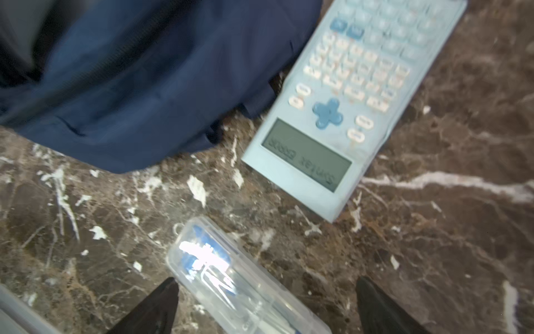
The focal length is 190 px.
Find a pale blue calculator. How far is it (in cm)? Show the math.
Pixel: (370, 53)
Opposite edges: (301, 53), (401, 113)
Apparent size = √((401 − 301)² + (113 − 53)²) = 117 px
Actual size ≈ 8.0 cm
Depth = focal length × actual size ÷ apparent size = 190 × 8.0 ÷ 117 = 13.0 cm
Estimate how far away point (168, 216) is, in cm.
16.5
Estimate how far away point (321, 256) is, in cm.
13.5
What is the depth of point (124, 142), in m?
0.114
